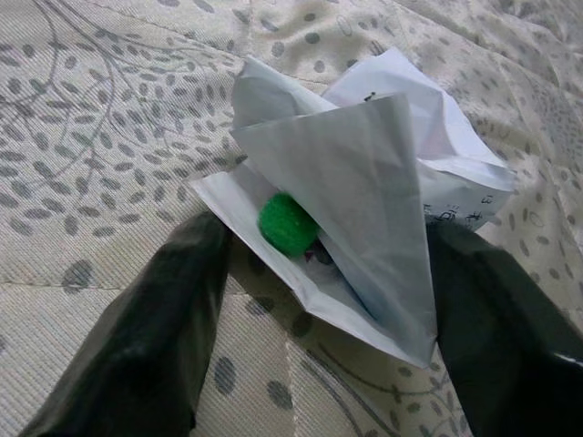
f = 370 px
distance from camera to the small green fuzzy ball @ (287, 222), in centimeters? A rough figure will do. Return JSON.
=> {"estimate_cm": 10}
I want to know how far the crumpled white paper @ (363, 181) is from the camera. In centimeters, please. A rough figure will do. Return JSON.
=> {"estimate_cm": 8}
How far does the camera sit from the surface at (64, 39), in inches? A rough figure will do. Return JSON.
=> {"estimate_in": 4}
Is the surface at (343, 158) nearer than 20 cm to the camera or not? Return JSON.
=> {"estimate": true}
